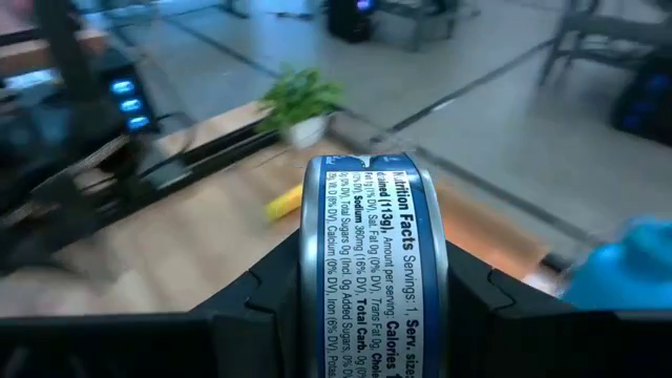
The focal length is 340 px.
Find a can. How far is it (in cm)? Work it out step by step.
Position in the image: (374, 257)
Opposite edges: (300, 265), (447, 265)
Size in the image = 447 - 300 = 147 px
Actual size ≈ 3.3 cm
Depth = focal length · actual size / size in the image = 340 · 3.3 / 147 = 7.6 cm
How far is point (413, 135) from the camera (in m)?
2.265
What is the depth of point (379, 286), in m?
0.075
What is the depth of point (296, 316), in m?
0.076
